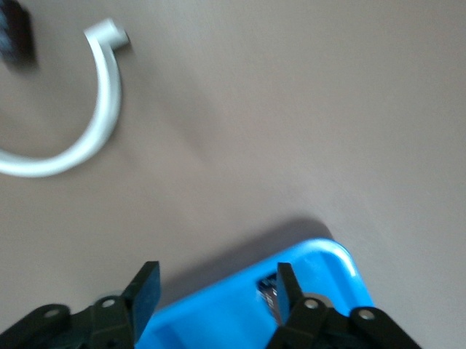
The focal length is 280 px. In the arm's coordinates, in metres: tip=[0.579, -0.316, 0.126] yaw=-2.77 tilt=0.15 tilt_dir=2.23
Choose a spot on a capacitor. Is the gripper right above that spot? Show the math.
Capacitor: pixel (267, 292)
Spot straight below the gripper: (219, 208)
Offset right in the image ≈ 0.047 m
Offset up in the image ≈ -0.089 m
Image right, in the arm's axes = (cos(yaw), sin(yaw)) = (cos(-2.77), sin(-2.77)) = (-0.932, -0.363)
Image up, in the arm's axes = (-sin(yaw), cos(yaw)) = (0.363, -0.932)
Move = offset right × image right + offset up × image up = 0.047 × (-0.932, -0.363) + (-0.089) × (0.363, -0.932) = (-0.076, 0.066) m
Goal = tip + move = (0.579, -0.316) + (-0.076, 0.066) = (0.503, -0.250) m
Distance to move = √((-0.076)² + 0.066²) = 0.101 m
Lined up (within 0.02 m)? 0.101 ≥ 0.02, so no
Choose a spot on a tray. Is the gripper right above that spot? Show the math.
Tray: pixel (320, 265)
Spot straight below the gripper: (219, 208)
Offset right in the image ≈ 0.108 m
Offset up in the image ≈ -0.070 m
Image right, in the arm's axes = (cos(yaw), sin(yaw)) = (cos(-2.77), sin(-2.77)) = (-0.932, -0.363)
Image up, in the arm's axes = (-sin(yaw), cos(yaw)) = (0.363, -0.932)
Move = offset right × image right + offset up × image up = 0.108 × (-0.932, -0.363) + (-0.070) × (0.363, -0.932) = (-0.126, 0.026) m
Goal = tip + move = (0.579, -0.316) + (-0.126, 0.026) = (0.453, -0.290) m
Distance to move = √((-0.126)² + 0.026²) = 0.129 m
Lined up (within 0.02 m)? 0.129 ≥ 0.02, so no
